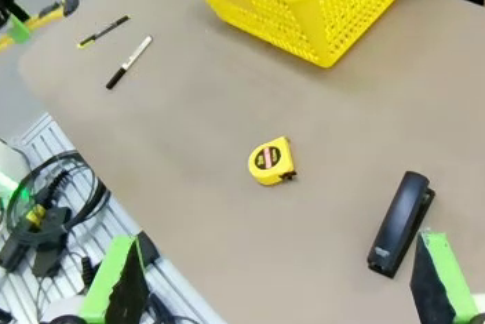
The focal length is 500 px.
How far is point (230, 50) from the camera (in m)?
0.87
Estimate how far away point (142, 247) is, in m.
0.81
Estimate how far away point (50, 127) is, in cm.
114.6
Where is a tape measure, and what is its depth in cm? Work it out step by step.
Location: (269, 166)
Opposite edges: (250, 170), (291, 156)
Size in pixels = sqrt((291 - 250)^2 + (170 - 156)^2) = 43 px
Actual size: about 5.8 cm
Distance from the camera = focal length * actual size / size in pixels = 500 * 5.8 / 43 = 67.4 cm
